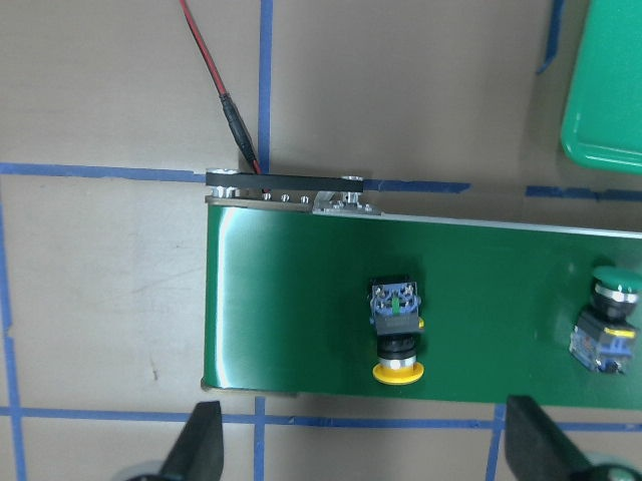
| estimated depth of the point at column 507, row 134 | 16 inches |
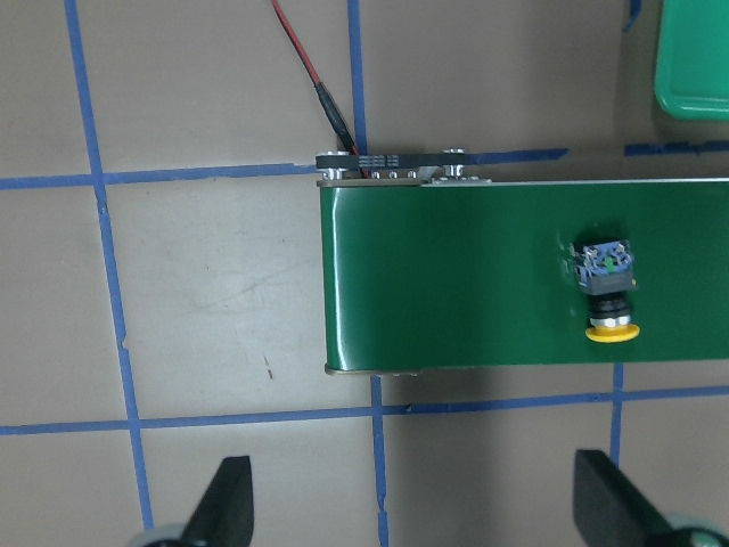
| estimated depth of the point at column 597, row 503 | 5 inches |
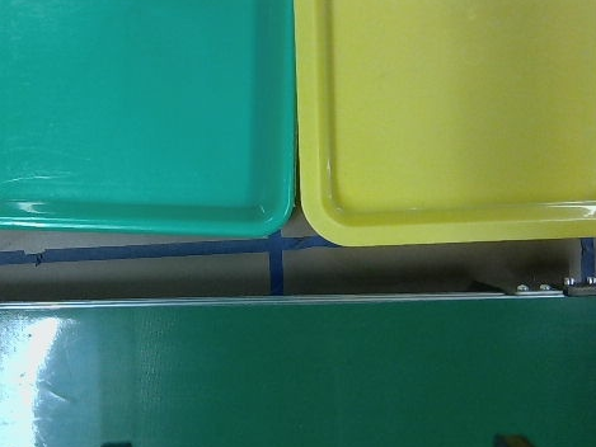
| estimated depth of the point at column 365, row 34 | 17 inches |
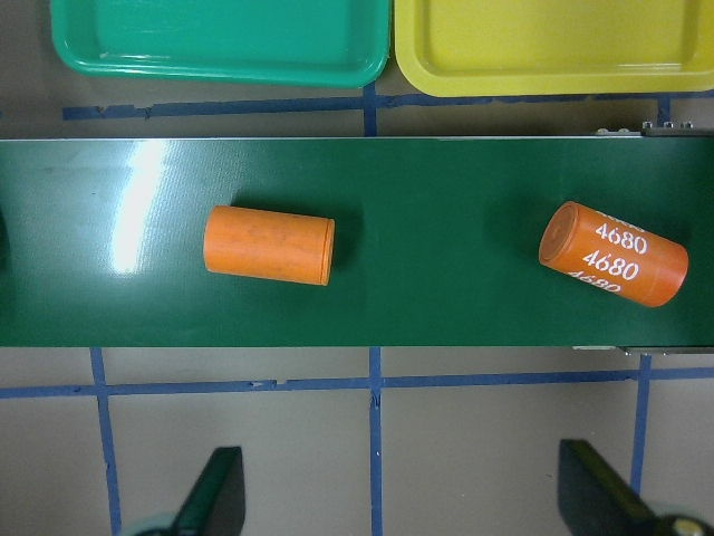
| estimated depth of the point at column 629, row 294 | 14 inches |
